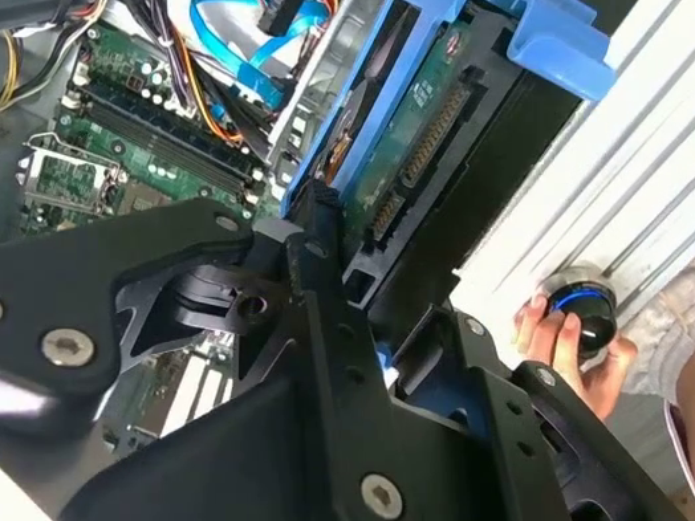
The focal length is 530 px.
distance between pixel (199,480) and pixel (159,90) (centimetres) = 37
distance between pixel (248,135) and pixel (555,231) (centimetres) = 28
distance between pixel (219,322) and pixel (357,363) (centimetres) = 4
pixel (219,322) vs pixel (199,480) farther = pixel (219,322)
distance camera to pixel (555,231) (centimetres) = 47
camera-to-pixel (159,90) distance (centimetres) = 38
deeper object, pixel (621,90) vs pixel (248,135) = pixel (621,90)
